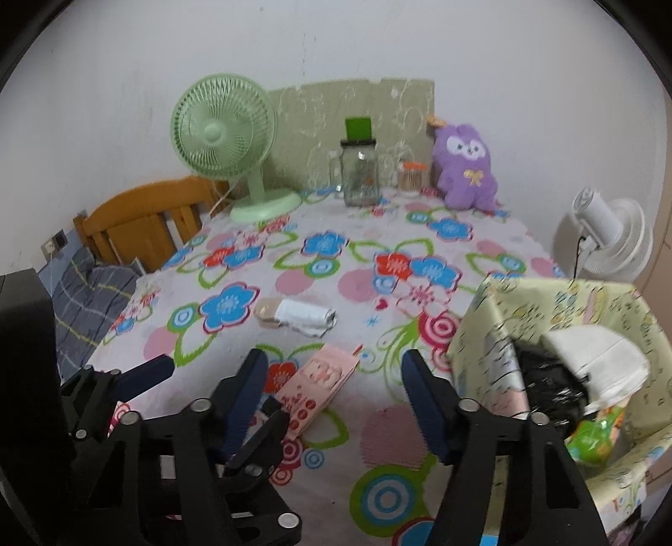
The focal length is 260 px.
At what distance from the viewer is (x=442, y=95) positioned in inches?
17.36

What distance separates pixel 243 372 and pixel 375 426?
0.13 m

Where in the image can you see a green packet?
[597,437]

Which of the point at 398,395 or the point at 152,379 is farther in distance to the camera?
the point at 398,395

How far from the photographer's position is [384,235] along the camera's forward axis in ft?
1.34

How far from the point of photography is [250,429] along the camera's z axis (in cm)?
18.6

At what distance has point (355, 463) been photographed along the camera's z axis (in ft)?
0.52

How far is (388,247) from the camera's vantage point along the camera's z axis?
0.38 metres

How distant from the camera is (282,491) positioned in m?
0.14

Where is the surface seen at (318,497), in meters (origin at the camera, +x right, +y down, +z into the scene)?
(-0.011, 0.148, 0.138)

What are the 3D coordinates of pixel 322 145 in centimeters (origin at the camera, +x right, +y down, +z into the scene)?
(-2.9, -35.2, 56.8)

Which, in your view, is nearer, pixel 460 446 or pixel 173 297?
pixel 460 446

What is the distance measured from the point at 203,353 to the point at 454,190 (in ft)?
1.68

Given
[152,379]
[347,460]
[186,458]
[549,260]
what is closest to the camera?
[186,458]

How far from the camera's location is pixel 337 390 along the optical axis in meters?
0.21

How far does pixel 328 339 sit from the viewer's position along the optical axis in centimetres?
25.7

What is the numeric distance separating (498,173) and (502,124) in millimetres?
134

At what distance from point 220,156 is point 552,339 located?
0.53 metres
